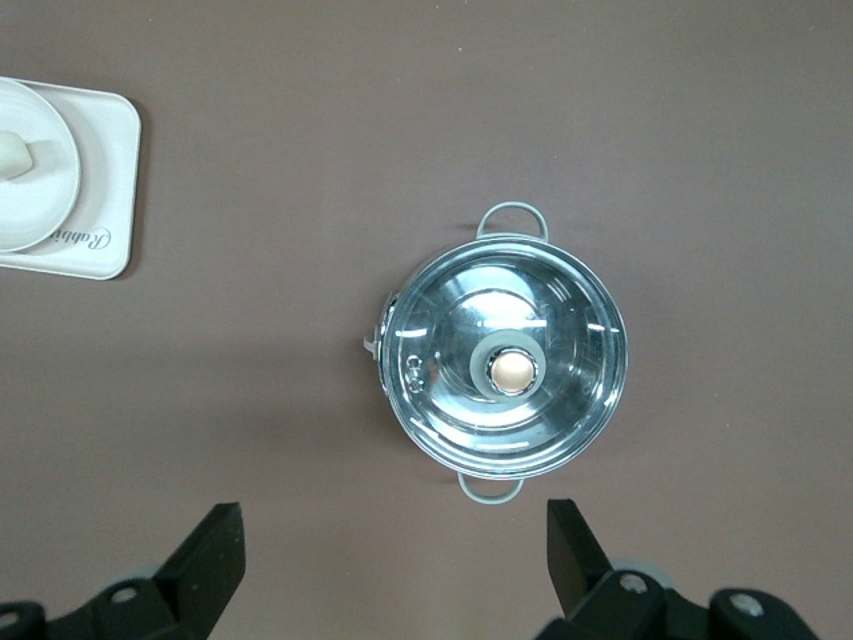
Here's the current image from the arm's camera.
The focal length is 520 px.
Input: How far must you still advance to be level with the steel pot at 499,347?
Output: 0.305 m
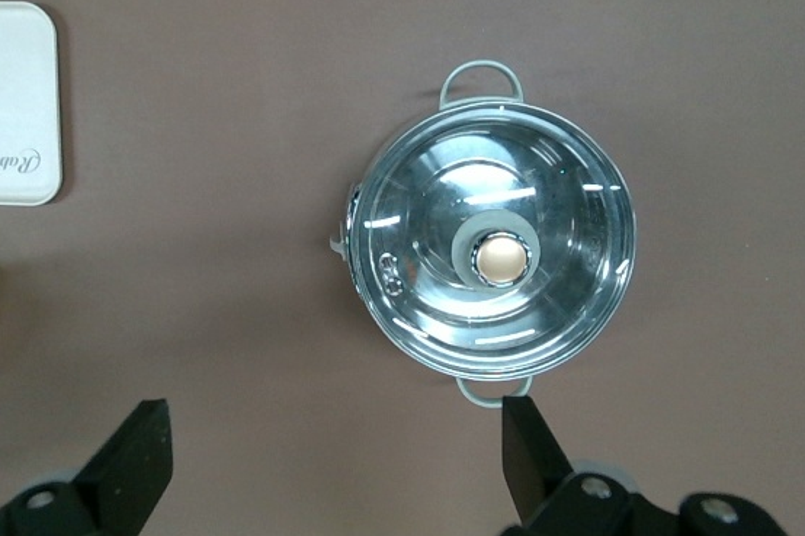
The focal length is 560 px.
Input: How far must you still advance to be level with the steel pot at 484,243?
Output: 0.270 m
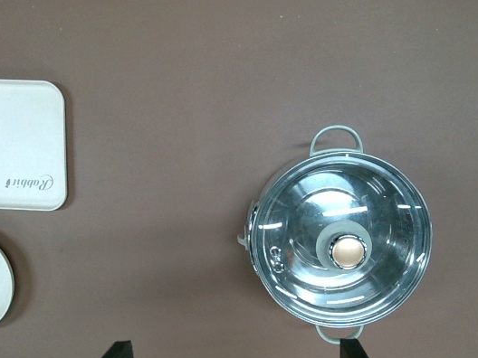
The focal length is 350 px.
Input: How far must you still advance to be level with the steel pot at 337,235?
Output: 0.268 m
